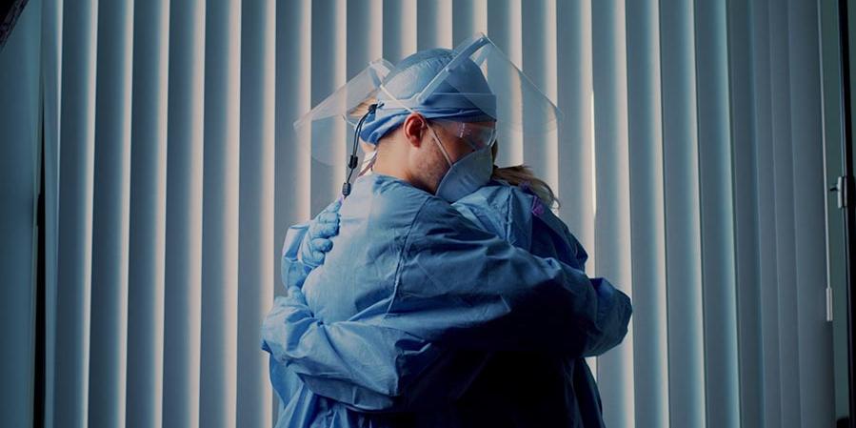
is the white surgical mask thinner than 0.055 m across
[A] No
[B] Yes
A
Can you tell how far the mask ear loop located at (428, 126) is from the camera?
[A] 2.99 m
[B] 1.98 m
B
